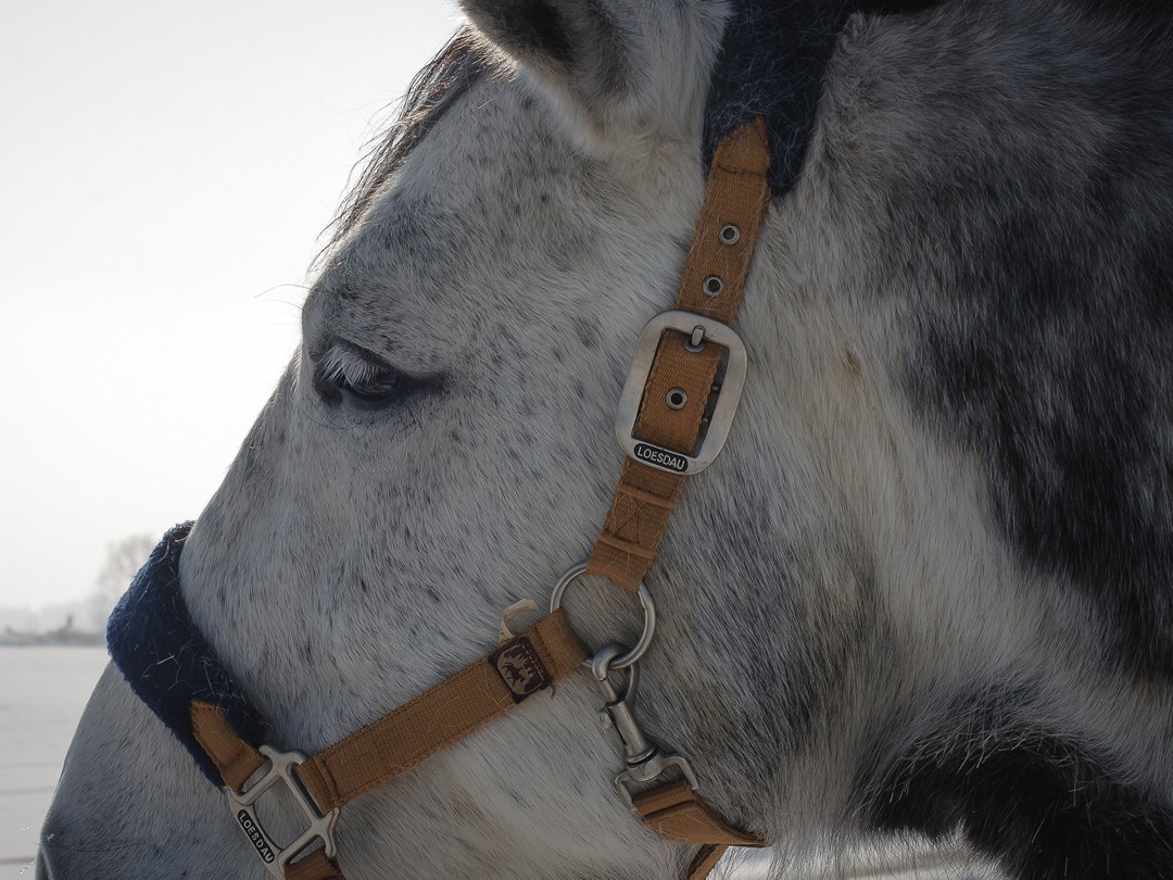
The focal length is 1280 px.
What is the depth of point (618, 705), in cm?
53.4
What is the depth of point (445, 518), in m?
0.552
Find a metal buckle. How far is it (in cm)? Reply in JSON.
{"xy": [720, 405], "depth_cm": 51.5}
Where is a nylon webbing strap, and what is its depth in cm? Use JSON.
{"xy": [688, 364], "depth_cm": 51.5}
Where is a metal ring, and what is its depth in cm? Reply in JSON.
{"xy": [645, 617], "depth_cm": 53.1}
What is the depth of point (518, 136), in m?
0.561
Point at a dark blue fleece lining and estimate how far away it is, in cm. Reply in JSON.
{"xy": [174, 653], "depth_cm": 61.3}
